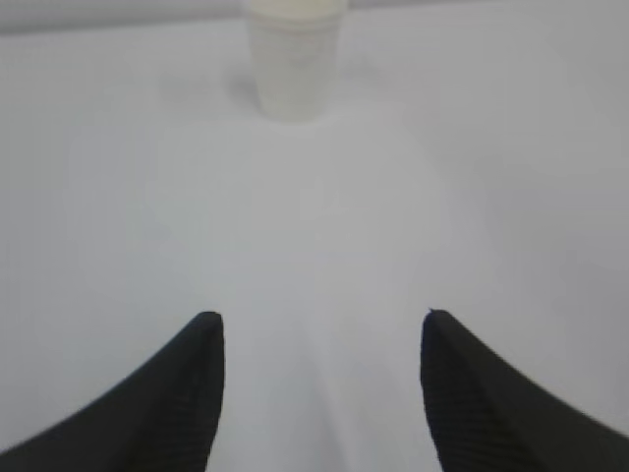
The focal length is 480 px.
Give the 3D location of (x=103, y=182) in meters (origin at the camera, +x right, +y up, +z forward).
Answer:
(-0.144, 0.026, 0.332)

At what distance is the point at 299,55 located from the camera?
32.4cm

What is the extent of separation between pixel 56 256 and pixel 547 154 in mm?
346

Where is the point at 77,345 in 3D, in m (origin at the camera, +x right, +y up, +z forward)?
(-0.115, -0.061, 0.236)

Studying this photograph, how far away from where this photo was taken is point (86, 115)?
1.297ft

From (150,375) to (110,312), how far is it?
0.595 feet

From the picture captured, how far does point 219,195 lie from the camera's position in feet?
1.076

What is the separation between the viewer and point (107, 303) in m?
0.256

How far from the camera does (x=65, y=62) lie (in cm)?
46.2

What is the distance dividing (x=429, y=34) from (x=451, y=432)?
0.517 metres

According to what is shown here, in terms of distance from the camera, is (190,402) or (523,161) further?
(523,161)

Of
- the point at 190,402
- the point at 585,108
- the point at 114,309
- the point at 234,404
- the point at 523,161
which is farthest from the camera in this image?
the point at 585,108

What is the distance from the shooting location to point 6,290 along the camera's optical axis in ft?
0.853

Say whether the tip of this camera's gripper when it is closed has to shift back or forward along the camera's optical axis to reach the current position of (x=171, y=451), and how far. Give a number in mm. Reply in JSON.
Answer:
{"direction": "back", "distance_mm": 38}

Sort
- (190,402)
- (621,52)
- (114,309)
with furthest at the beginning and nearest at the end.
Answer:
(621,52)
(114,309)
(190,402)

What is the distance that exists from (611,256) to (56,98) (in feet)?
1.415

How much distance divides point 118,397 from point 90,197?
0.884 ft

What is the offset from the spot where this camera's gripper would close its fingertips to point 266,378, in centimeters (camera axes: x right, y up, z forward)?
(-2.4, -4.2, 10.5)

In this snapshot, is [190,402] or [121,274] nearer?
[190,402]

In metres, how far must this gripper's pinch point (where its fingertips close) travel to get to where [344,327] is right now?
0.130

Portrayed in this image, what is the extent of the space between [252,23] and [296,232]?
156 mm

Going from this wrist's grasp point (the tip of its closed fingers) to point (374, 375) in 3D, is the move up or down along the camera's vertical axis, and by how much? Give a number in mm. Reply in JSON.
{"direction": "down", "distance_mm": 41}

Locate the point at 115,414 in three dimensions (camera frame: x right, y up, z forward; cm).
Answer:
(-3.1, -3.0, 7.6)

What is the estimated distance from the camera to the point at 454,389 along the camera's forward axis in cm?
9.6

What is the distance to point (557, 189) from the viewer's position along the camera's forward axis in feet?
1.114

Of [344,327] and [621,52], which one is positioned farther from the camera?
[621,52]

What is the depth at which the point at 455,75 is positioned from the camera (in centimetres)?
47.0
